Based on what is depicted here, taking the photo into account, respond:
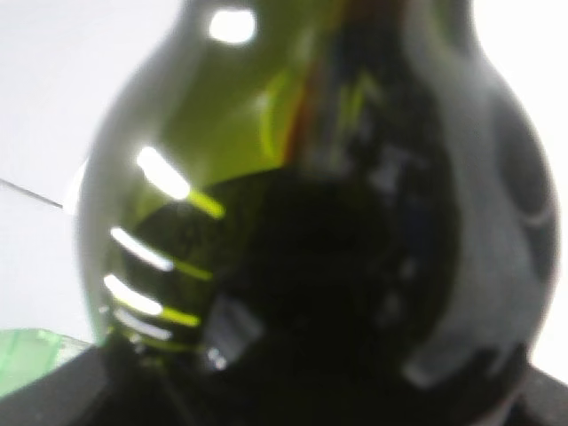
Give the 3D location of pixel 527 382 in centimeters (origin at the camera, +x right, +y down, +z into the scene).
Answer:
(4.2, 3.2, 7.7)

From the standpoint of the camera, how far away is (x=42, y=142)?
0.347m

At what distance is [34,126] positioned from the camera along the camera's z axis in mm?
342

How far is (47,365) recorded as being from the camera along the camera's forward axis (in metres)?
0.214

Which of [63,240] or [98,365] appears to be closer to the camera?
[98,365]

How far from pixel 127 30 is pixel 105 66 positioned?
0.032 metres

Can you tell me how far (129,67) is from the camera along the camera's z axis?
1.125 feet

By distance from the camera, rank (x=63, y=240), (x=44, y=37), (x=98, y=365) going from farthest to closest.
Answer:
1. (x=63, y=240)
2. (x=44, y=37)
3. (x=98, y=365)

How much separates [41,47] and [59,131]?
0.063 metres

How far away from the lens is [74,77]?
1.113 feet

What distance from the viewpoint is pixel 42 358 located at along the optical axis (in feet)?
0.713

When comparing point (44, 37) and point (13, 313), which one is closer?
point (44, 37)

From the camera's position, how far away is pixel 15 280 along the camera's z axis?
0.377 metres

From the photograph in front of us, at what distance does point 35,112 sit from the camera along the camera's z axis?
339 millimetres

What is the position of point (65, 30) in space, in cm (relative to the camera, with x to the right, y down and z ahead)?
(-16.5, -12.6, 32.8)

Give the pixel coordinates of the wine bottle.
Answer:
(311,222)

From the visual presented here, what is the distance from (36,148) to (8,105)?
3.7cm

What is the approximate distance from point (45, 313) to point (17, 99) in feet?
0.616
